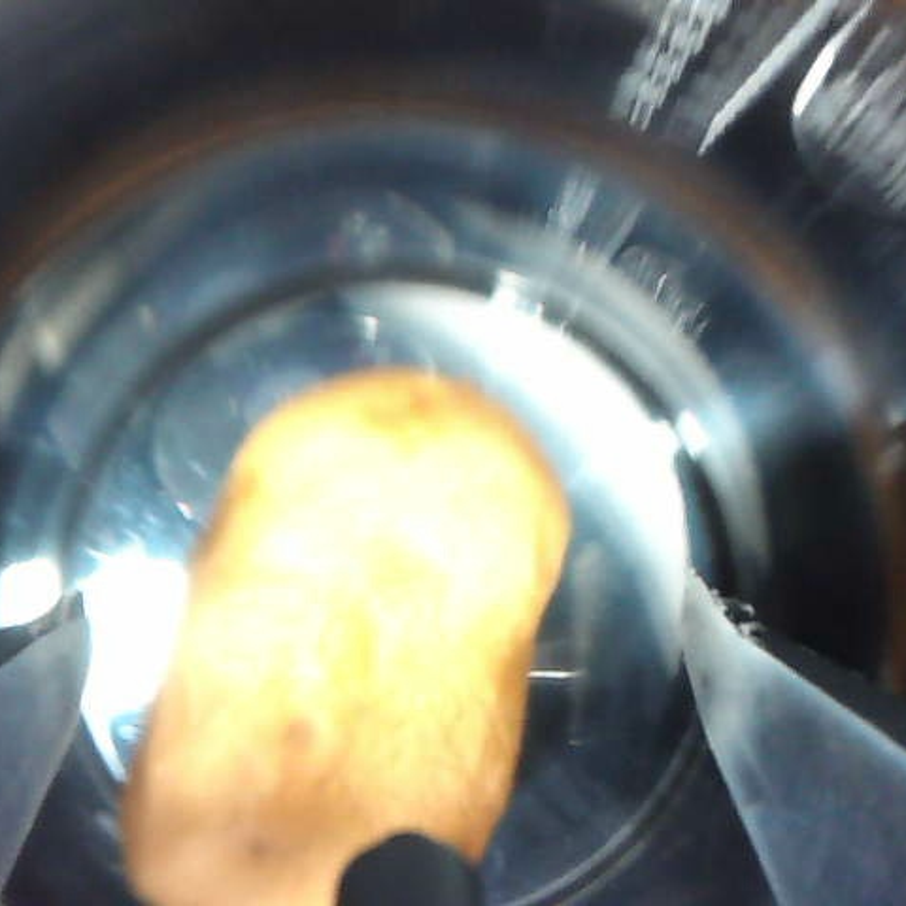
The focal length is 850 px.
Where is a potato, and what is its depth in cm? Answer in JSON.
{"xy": [338, 708], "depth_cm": 10.5}
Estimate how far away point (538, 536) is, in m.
0.115
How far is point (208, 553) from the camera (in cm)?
11.9
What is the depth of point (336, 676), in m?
0.106
